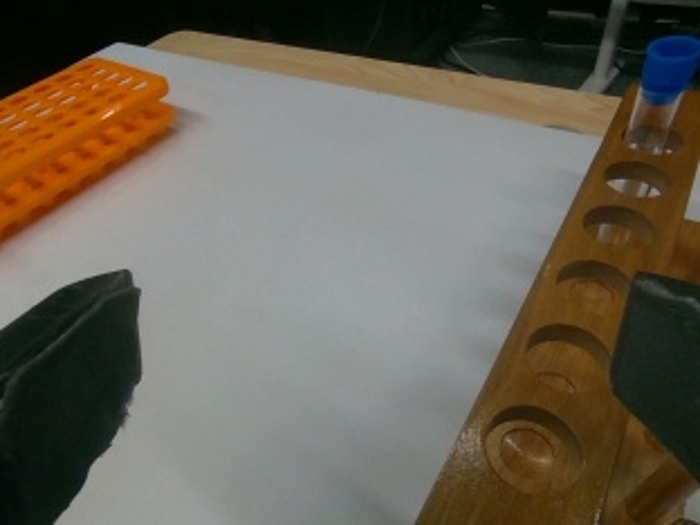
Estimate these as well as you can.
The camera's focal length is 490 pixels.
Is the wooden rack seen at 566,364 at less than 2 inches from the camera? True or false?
false
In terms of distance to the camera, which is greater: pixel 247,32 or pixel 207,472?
pixel 247,32
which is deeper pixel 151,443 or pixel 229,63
pixel 229,63
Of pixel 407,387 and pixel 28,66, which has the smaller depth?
pixel 407,387
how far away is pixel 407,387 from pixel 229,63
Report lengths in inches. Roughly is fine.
19 inches
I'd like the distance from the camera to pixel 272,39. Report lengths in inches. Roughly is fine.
63 inches
